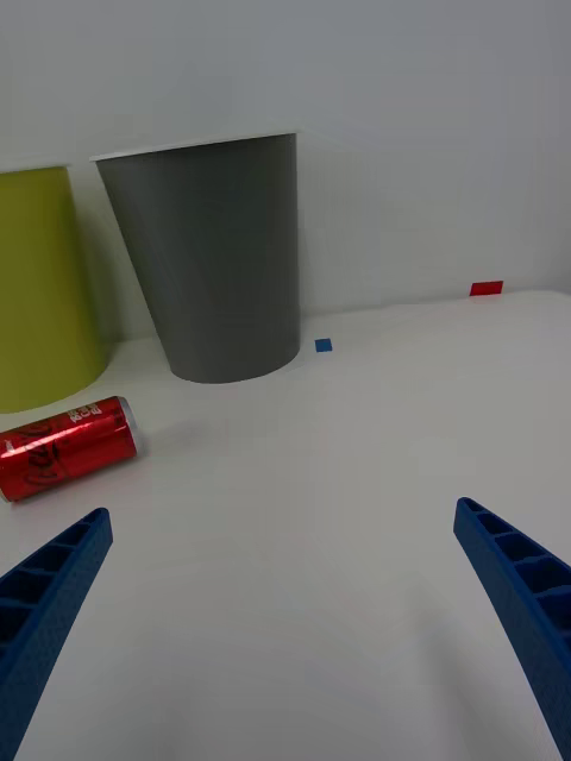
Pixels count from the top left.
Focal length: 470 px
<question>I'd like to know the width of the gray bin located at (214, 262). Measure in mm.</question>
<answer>approximately 166 millimeters</answer>
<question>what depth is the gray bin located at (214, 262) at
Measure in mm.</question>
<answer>approximately 428 millimeters</answer>
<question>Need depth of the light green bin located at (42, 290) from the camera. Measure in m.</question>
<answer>approximately 0.455 meters</answer>
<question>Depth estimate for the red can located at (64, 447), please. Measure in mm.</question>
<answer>approximately 347 millimeters</answer>
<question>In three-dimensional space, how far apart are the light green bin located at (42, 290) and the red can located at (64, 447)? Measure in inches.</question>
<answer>approximately 7.5 inches</answer>
